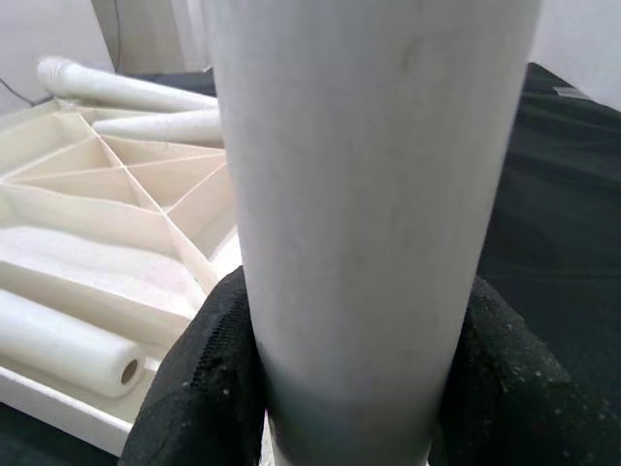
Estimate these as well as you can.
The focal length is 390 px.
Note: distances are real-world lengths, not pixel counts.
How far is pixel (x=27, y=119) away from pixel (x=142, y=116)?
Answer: ~14.0 cm
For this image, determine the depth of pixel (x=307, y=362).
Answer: ~5.7 cm
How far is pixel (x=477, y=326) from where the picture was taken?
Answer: ~6.3 cm
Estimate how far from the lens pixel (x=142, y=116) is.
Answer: ~39.5 cm
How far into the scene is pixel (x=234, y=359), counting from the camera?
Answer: ~6.2 cm
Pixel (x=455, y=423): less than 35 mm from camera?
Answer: Nope
